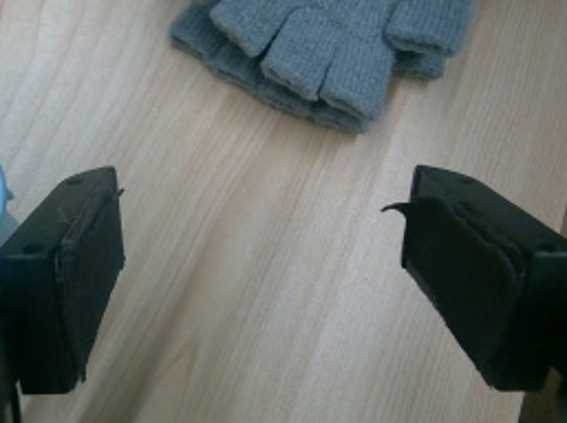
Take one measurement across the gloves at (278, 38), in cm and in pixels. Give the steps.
Actual size ≈ 12.6 cm
Endpoints: (170, 38), (464, 38)
Size in pixels = 464 − 170 = 294 px
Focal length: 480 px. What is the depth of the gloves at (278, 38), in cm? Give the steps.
Distance from the camera = focal length × actual size / size in pixels = 480 × 12.6 / 294 = 20.6 cm
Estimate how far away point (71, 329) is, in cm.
7.5
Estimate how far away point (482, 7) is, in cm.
23.4
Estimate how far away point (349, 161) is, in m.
0.202
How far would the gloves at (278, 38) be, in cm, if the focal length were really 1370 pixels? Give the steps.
Distance from the camera = focal length × actual size / size in pixels = 1370 × 12.6 / 294 = 58.7 cm
